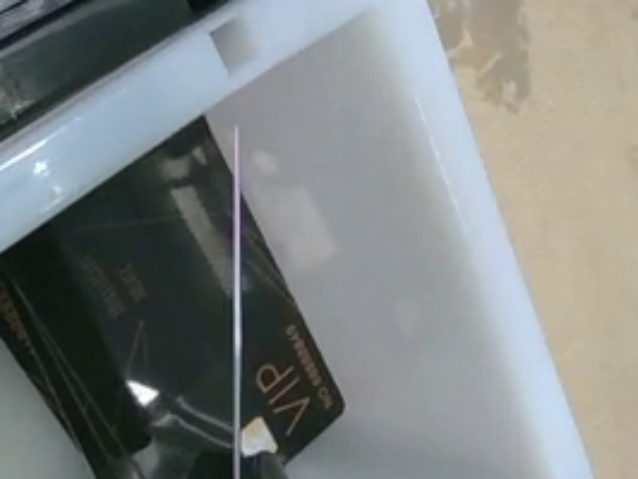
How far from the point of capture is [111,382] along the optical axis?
7.66 inches

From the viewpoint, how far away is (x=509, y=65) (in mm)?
276

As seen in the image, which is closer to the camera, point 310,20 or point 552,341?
point 310,20

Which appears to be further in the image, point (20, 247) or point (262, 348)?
point (262, 348)

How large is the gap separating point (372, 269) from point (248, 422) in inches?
2.14

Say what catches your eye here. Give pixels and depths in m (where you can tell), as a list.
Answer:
- thin card (236, 310)
- black card (157, 346): 0.200 m

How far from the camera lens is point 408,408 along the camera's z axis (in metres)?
0.20

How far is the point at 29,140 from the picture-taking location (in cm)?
11.8

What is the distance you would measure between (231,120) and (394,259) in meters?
0.04

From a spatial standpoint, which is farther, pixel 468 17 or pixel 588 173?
pixel 588 173

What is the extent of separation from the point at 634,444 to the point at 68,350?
0.22 m

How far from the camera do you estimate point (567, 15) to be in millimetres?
288

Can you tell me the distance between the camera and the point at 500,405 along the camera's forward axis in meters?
0.18

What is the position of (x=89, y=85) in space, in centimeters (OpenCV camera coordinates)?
(-3.0, -2.0, 12.4)

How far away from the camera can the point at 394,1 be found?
0.15m

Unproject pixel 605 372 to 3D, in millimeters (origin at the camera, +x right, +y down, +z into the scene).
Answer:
(94, 44, 315)

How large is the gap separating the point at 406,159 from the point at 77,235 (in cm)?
7.0

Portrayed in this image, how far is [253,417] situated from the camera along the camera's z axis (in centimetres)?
21.7
